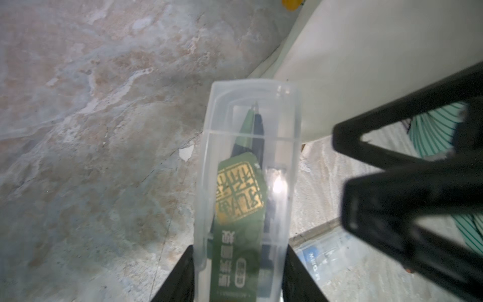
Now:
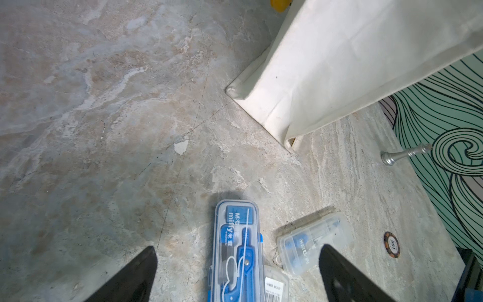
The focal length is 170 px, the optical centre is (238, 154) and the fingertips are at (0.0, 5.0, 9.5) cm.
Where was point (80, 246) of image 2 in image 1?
[79, 258]
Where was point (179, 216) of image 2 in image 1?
[183, 226]
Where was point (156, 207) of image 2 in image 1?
[159, 217]
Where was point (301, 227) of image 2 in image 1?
[311, 240]
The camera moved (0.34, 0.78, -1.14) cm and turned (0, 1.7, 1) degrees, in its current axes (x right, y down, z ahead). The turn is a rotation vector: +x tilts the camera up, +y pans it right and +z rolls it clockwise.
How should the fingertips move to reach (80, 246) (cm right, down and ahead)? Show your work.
In image 1: (79, 258)
Lens distortion: small
With the camera's turn undone = (79, 258) rotated by (0, -1.7, -1) degrees = (71, 264)
Shift in y = 264 - 246 = 18 px
Pixels from centre = 264 - 154 = 110 px
Depth = (focal length * move down - pixels from centre * move ahead) / shift = (170 * 0.78 - 110 * (-1.14)) / 18 = (132.6 - (-125.4)) / 18 = 258 / 18 = 14.3 cm
Right of the camera: about -13.4 cm
Down from the camera: about 7.3 cm
Offset = (right, down, depth) - fingertips = (-13.4, 7.3, 14.3) - (0.0, 5.0, 9.5) = (-13.4, 2.3, 4.8) cm
Between the fingers? no
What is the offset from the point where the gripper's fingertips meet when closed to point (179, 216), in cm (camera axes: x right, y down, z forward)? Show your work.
In image 1: (183, 226)
Lens distortion: small
With the camera's turn undone = (183, 226) rotated by (0, -1.7, -1) degrees = (179, 228)
Shift in y = 228 - 216 = 12 px
Pixels from centre = 228 - 154 = 74 px
Depth = (focal length * move down - pixels from centre * move ahead) / shift = (170 * 0.78 - 74 * (-1.14)) / 12 = (132.6 - (-84.36)) / 12 = 216.96 / 12 = 18.1 cm
Right of the camera: about -6.3 cm
Down from the camera: about 6.2 cm
Offset = (right, down, depth) - fingertips = (-6.3, 6.2, 18.1) - (0.0, 5.0, 9.5) = (-6.3, 1.2, 8.6) cm
Between the fingers? no
